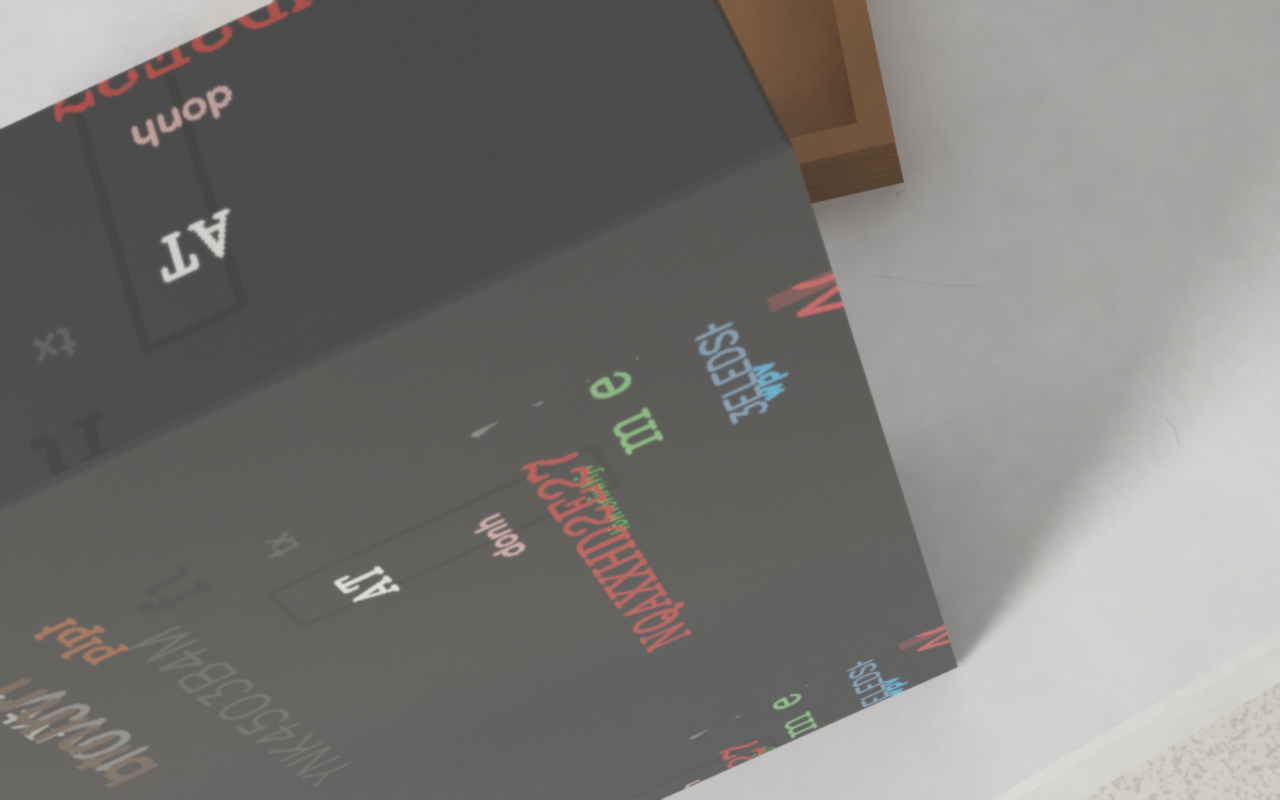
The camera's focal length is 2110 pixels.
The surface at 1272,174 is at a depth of 0.480 m.
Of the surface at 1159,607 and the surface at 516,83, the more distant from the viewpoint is the surface at 1159,607.
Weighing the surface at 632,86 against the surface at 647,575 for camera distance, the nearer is the surface at 632,86.
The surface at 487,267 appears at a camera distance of 0.271 m.
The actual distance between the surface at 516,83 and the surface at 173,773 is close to 0.142 m.
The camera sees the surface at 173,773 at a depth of 0.355 m.
